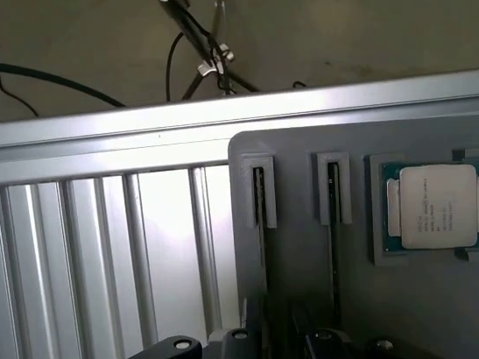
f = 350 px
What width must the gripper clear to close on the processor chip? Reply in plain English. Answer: From the image, the width of the processor chip is estimated at 3.8 cm.
